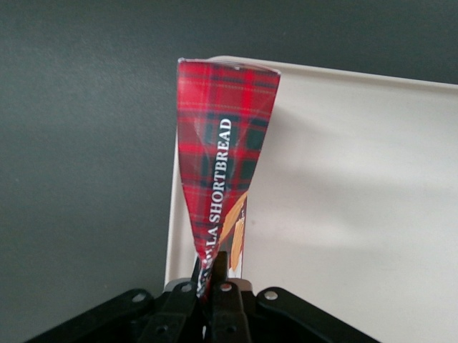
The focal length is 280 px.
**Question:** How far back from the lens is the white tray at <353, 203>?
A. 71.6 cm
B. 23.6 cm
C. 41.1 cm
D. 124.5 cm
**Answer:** B. 23.6 cm

